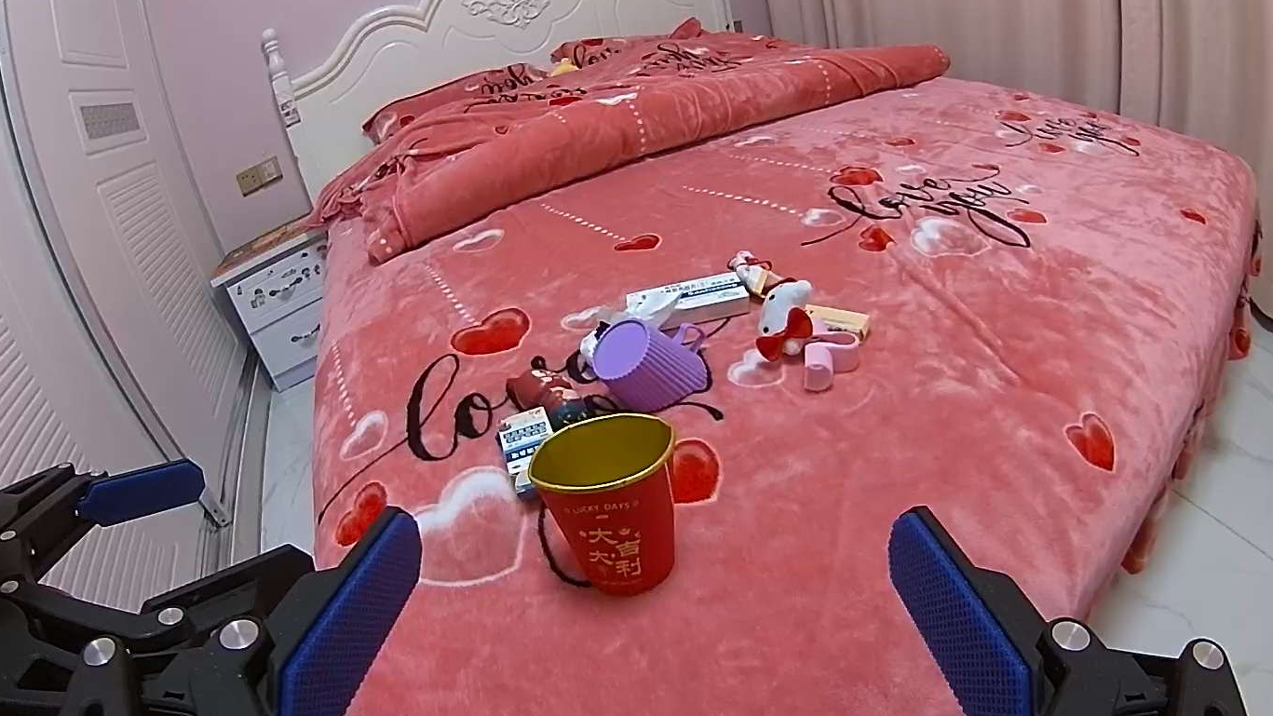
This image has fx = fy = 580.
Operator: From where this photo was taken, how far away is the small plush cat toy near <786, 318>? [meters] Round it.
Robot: 0.44 m
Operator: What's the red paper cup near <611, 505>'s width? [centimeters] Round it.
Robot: 6 cm
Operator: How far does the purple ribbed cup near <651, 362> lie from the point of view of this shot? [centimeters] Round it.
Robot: 42 cm
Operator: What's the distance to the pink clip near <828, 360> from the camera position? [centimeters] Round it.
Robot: 40 cm
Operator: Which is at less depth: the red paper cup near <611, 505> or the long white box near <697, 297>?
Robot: The red paper cup
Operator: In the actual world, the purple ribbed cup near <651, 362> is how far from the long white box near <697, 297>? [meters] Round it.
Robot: 0.13 m
